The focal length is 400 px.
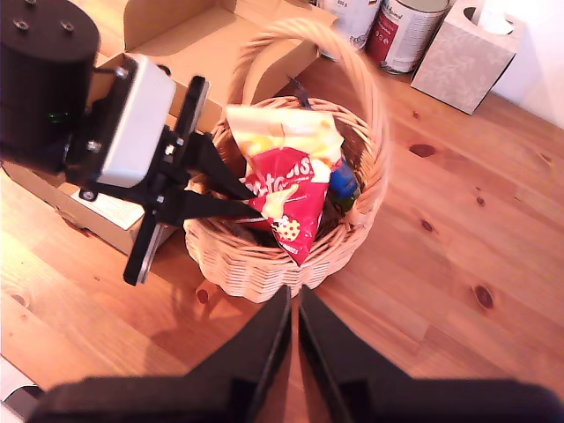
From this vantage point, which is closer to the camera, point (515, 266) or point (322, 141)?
point (322, 141)

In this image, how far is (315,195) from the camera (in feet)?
1.105

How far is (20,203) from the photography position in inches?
17.90

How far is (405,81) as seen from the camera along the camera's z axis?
69.1cm

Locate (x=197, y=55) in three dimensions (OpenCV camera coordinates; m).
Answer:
(-0.123, -0.216, 0.547)

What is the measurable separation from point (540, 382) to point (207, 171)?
1.392 feet

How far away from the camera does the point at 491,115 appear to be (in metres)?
0.681

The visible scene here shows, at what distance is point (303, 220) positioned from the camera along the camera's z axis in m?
0.337

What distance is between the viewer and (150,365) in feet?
1.268

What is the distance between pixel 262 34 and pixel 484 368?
1.337 feet

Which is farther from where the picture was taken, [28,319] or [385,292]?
[385,292]

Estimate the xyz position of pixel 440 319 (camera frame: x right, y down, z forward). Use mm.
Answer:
(175, 122, 461)

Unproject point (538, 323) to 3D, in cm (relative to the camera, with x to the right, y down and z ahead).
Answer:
(29.9, 13.1, 47.8)

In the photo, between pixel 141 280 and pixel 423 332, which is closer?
pixel 141 280

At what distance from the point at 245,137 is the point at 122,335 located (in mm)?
231

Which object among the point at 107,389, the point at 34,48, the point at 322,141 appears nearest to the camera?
the point at 107,389

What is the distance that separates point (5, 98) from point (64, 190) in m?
0.256

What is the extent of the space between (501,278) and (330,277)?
22.3 centimetres

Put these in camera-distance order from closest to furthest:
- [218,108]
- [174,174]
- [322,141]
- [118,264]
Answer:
[174,174], [322,141], [118,264], [218,108]

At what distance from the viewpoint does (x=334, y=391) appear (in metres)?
0.076

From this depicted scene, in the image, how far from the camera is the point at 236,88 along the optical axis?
0.357 metres

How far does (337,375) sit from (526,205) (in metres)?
0.605

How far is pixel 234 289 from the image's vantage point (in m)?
0.383
